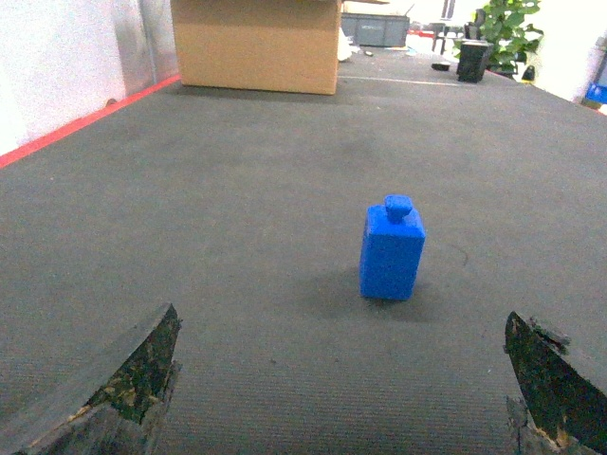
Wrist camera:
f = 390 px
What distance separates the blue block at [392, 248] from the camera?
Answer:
The depth is 31.5 centimetres.
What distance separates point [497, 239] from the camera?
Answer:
The depth is 44.7 centimetres.
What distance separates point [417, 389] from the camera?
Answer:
The depth is 27.1 centimetres.
